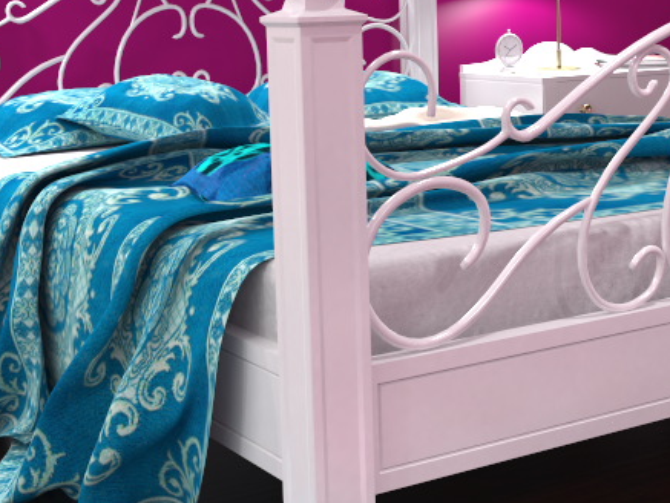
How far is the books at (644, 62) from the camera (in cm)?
455.9
